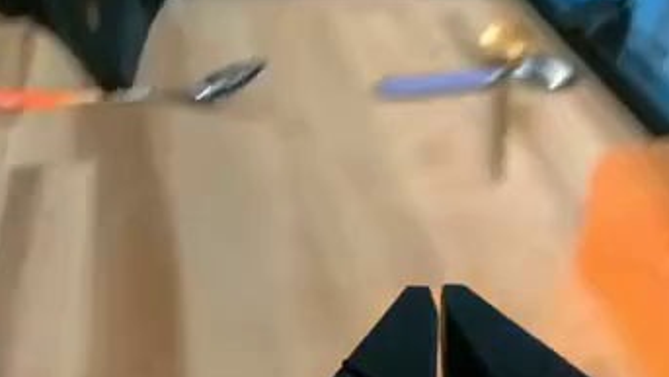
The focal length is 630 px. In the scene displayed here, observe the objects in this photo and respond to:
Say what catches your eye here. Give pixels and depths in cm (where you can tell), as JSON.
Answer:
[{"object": "orange-handled spoon", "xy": [123, 90]}, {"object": "purple-handled spoon", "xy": [469, 75], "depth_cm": 47.3}]

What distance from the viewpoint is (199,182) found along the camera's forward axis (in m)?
0.369

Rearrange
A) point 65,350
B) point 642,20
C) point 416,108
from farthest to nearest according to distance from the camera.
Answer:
point 642,20
point 416,108
point 65,350

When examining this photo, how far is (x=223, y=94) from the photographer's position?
429mm

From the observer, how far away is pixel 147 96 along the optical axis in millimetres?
428

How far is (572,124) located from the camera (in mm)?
442

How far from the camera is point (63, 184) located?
1.180ft

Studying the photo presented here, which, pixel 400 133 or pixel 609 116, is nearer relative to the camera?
pixel 400 133

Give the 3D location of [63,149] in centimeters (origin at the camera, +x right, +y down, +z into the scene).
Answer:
(-15.7, -2.3, 38.1)

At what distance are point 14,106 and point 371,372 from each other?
0.399 m

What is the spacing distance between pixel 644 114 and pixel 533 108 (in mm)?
80

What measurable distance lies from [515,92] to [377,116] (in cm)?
11.3

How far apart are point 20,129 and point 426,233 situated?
0.818 feet

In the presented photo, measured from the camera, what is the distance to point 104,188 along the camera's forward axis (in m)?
0.359

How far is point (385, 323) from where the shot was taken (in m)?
0.087

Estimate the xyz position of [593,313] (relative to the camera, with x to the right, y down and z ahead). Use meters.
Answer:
(0.133, 0.064, 0.313)

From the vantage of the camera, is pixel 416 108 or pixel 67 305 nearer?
pixel 67 305

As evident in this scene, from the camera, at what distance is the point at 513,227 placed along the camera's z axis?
358 mm
